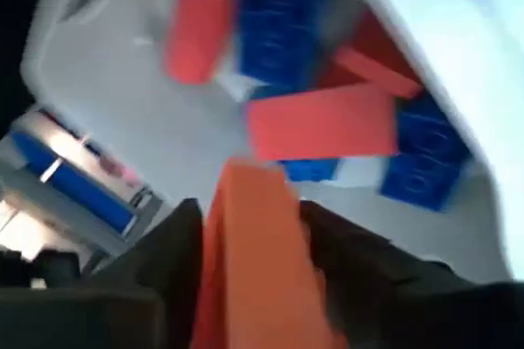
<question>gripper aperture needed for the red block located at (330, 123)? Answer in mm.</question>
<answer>32</answer>
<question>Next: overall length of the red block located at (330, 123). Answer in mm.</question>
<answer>67</answer>
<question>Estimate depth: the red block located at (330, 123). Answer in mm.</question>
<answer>163</answer>
